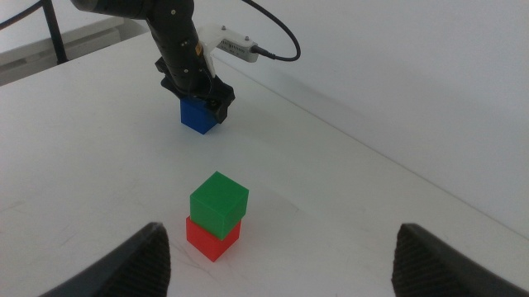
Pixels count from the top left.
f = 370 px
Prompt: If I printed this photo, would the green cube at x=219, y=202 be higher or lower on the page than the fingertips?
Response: Higher.

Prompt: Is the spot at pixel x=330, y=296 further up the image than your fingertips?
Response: Nope.

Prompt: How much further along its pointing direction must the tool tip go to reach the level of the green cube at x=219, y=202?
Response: 27.6 centimetres.

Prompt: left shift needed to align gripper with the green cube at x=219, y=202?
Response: Yep.

